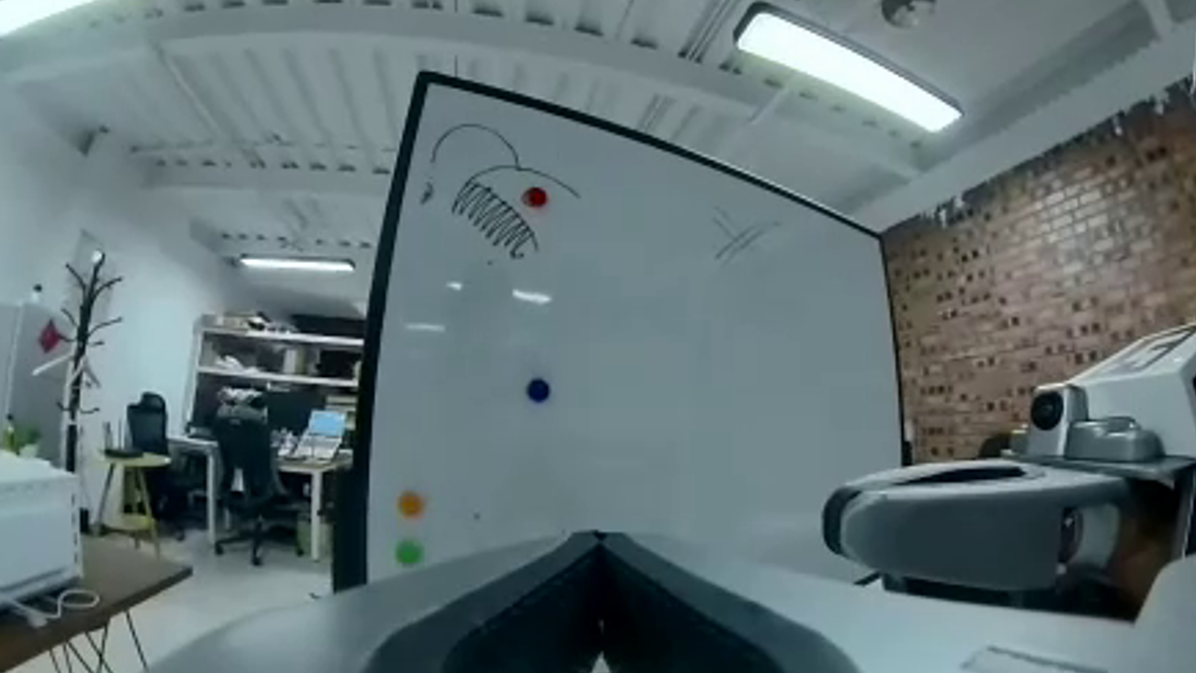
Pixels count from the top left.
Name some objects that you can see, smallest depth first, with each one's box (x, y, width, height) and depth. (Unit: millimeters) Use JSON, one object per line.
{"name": "whiteboard", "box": [339, 74, 562, 511], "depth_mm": 590}
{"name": "black office chair", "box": [215, 405, 91, 160], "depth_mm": 2331}
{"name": "laptop", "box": [289, 411, 58, 50], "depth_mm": 3070}
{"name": "white shelving unit", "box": [190, 320, 174, 91], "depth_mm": 3295}

